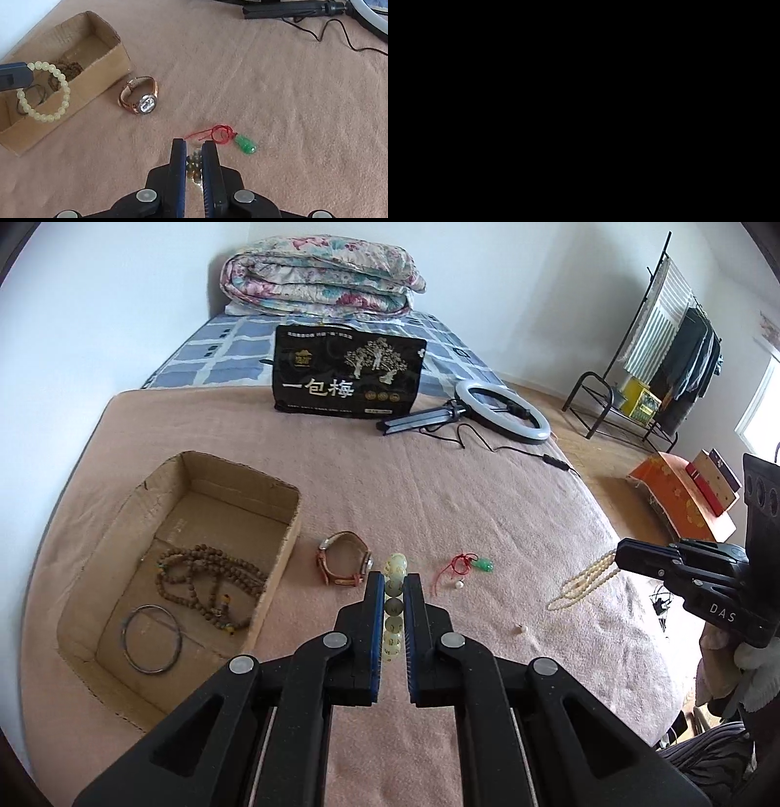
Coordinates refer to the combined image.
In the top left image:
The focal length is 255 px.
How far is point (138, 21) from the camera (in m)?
0.510
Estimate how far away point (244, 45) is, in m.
0.416
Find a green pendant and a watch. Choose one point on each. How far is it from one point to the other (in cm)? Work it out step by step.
Green pendant: at (245, 144), depth: about 29.6 cm
Watch: at (140, 100), depth: about 34.2 cm
Offset in the image plane: about 14.4 cm
Depth offset = 34.2 - 29.6 = 4.6 cm
Total distance = sqrt(offset in the image plane^2 + depth offset^2) = sqrt(14.4^2 + 4.6^2) = 15.1 cm
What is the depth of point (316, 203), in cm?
23.3
